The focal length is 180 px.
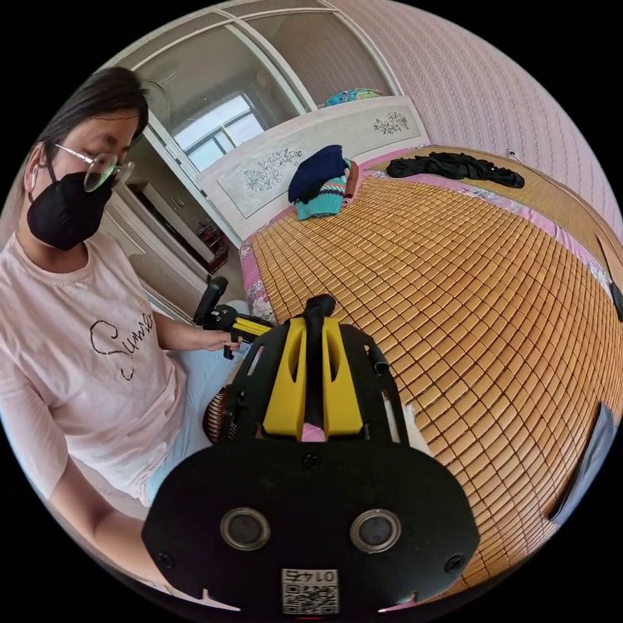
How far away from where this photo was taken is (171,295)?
5.875 ft

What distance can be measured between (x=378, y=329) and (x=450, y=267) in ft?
0.771

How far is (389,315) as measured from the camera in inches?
13.66

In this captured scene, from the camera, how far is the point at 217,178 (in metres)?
0.843

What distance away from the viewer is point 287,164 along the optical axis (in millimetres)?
904

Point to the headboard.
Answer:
[363,133]

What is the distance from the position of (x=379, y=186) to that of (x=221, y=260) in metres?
3.101

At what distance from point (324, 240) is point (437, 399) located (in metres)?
0.581

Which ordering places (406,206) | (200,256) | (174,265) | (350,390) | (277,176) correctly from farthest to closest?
(200,256) > (174,265) > (277,176) > (406,206) > (350,390)

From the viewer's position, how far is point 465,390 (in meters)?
0.206

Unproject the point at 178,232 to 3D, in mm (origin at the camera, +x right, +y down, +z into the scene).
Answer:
(-2455, -1574, 2616)

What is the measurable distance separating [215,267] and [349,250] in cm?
319.3

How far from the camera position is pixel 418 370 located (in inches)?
10.37

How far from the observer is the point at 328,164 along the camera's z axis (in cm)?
61.8

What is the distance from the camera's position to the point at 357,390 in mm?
70

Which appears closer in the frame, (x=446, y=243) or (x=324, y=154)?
(x=446, y=243)

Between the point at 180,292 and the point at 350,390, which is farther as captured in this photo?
the point at 180,292

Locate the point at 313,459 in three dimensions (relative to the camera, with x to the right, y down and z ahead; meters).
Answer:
(0.001, 0.044, 0.046)
